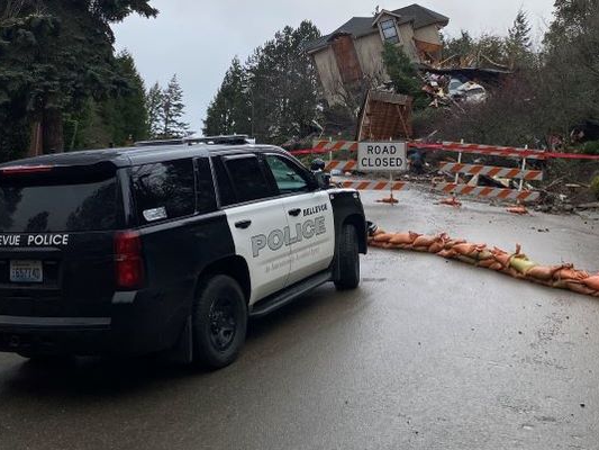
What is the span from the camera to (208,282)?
5.44 metres

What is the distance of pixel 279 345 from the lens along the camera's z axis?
6.19m

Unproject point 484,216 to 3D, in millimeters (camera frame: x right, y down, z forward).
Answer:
(4217, -192, 15532)

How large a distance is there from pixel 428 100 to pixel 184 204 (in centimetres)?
3745

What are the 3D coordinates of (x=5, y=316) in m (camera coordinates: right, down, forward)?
(-2.10, 0.65, 4.96)

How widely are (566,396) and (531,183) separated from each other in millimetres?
17319

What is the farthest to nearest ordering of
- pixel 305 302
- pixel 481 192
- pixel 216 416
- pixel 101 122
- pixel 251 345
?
pixel 101 122
pixel 481 192
pixel 305 302
pixel 251 345
pixel 216 416

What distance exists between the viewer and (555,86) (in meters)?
24.1

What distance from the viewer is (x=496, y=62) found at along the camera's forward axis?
48.7 meters

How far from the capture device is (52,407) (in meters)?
4.91

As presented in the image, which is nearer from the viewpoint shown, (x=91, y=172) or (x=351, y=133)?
(x=91, y=172)

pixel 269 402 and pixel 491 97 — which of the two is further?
pixel 491 97

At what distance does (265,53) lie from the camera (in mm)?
76754

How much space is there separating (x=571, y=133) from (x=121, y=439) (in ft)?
77.0

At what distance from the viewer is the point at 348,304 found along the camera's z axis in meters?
7.61

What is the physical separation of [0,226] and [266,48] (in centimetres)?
7465

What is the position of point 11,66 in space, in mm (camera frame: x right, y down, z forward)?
(-7251, -3982, 17546)

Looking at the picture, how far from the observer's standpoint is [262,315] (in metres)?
6.12

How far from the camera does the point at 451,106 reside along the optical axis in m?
35.7

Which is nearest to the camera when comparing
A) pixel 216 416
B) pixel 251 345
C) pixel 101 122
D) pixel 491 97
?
pixel 216 416

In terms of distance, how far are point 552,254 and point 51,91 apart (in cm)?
1318

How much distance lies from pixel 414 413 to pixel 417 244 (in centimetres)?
628
